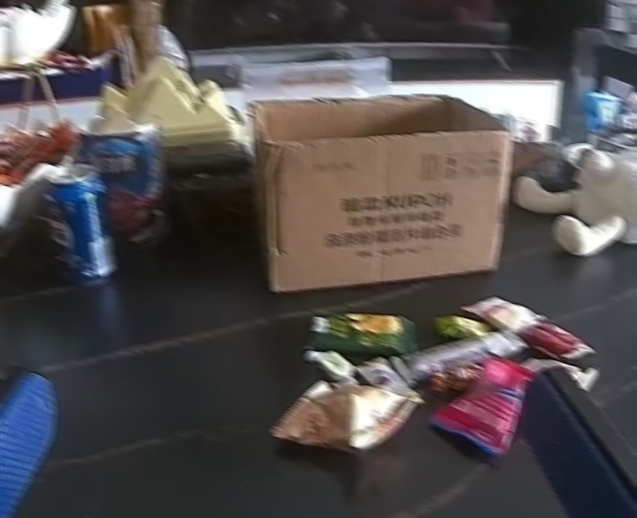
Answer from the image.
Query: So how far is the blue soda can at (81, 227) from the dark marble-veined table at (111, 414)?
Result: ~21.1 centimetres.
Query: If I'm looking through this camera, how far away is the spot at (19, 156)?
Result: ~58.0 centimetres.
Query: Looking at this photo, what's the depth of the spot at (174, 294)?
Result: ~54.0 centimetres.
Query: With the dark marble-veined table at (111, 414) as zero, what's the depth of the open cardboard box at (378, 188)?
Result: ~11.4 centimetres.
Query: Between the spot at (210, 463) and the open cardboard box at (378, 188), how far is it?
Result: ~27.6 centimetres.
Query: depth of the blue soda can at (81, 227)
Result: ~51.8 centimetres.
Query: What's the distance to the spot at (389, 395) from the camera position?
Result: ~37.0 centimetres.
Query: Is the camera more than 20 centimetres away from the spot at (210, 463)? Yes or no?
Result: Yes.
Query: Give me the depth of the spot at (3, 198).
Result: ~50.1 centimetres.
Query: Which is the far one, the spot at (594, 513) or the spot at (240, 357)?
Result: The spot at (240, 357).
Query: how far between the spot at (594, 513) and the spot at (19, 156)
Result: ~65.2 centimetres.
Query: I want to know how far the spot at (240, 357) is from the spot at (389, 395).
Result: ~14.0 centimetres.
